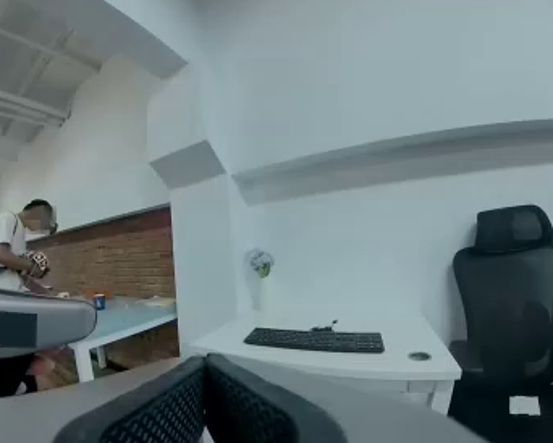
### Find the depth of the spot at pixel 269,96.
The picture puts the spot at pixel 269,96 at a depth of 123 cm.

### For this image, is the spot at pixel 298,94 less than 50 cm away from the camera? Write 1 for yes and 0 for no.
0

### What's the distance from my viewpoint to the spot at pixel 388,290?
Looking through the camera, the spot at pixel 388,290 is about 113 cm away.

